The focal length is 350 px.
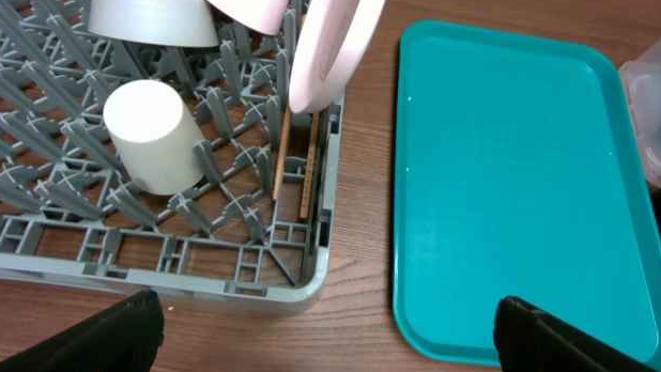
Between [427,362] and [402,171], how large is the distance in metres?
0.194

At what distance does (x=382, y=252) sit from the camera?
1.178 feet

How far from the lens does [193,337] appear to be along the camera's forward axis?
31.3 centimetres

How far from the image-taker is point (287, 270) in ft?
1.060

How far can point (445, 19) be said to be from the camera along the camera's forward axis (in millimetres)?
489

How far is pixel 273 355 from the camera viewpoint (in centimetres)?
31.4

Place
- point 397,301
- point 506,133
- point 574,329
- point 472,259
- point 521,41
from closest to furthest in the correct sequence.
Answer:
point 574,329
point 397,301
point 472,259
point 506,133
point 521,41

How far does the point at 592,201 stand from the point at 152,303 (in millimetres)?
476

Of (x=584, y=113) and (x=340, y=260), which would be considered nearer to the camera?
(x=340, y=260)

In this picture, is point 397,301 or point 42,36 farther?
point 42,36

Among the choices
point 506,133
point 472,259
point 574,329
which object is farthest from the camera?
point 506,133

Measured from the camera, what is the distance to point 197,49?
0.397 meters

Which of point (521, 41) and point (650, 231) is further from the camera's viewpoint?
point (521, 41)

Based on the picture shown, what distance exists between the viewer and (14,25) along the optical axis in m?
0.343

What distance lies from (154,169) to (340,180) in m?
0.186

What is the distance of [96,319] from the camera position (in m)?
0.073

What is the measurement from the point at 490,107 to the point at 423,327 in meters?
0.283

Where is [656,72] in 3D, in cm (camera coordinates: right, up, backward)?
(41.5, 14.5, -43.9)

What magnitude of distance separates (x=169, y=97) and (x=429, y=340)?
312 mm

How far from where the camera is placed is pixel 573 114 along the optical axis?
1.477 feet

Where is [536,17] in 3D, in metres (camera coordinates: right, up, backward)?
(0.305, 0.250, -0.511)

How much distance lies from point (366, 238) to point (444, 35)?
30.3 cm

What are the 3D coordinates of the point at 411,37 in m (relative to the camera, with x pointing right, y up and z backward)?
(0.107, 0.196, -0.458)
